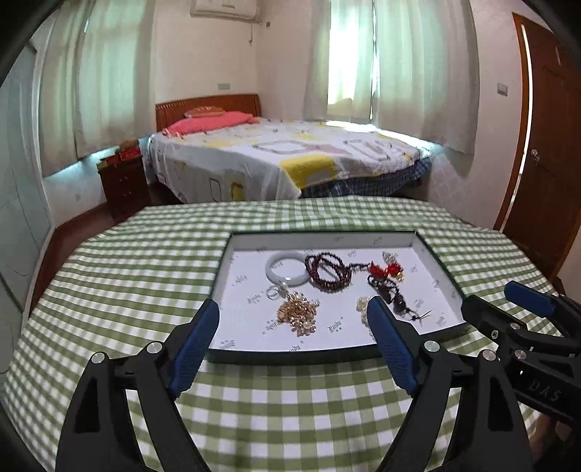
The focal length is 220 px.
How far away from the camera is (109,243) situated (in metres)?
0.38

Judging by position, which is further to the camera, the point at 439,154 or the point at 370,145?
the point at 439,154

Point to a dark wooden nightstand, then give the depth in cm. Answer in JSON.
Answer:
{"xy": [123, 181], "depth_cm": 153.6}

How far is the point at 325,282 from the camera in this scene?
296 millimetres

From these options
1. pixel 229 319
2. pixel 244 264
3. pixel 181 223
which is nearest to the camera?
pixel 229 319

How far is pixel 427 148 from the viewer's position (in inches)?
55.31

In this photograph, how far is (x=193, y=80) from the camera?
1.84 meters

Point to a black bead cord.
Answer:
(399, 304)

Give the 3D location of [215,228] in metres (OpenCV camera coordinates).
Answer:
(-0.157, -0.028, 0.428)

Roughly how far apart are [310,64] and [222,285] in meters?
2.31

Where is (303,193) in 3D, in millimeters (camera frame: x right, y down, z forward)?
(32, -149, 657)

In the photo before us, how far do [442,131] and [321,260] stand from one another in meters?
1.62

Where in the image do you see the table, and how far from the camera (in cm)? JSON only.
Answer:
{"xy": [290, 399], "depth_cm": 17.6}

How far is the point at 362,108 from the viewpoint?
1.58 meters

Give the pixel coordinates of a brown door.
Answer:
[545,145]

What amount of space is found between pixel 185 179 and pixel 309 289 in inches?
45.49

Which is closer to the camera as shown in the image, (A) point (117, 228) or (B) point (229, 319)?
(B) point (229, 319)

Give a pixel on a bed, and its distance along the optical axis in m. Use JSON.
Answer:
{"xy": [290, 155], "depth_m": 0.671}

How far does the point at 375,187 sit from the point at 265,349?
37.24 inches

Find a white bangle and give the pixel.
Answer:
(286, 268)

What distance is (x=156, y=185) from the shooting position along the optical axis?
6.694 feet

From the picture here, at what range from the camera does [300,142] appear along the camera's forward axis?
92.2cm

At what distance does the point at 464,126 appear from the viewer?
1.05m
